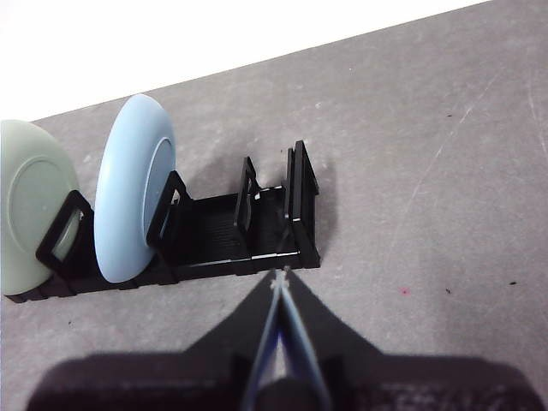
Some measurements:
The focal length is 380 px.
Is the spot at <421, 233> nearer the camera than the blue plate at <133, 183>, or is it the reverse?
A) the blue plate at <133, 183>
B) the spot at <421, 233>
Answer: A) the blue plate at <133, 183>
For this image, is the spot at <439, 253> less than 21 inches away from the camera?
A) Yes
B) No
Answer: A) Yes
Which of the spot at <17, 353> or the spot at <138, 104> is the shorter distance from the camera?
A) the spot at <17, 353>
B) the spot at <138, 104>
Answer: B) the spot at <138, 104>
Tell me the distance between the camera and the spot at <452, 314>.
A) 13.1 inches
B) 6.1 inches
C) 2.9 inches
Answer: A) 13.1 inches
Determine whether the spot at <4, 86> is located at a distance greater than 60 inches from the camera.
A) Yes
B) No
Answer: B) No
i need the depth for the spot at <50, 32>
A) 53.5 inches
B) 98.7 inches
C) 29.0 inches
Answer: C) 29.0 inches
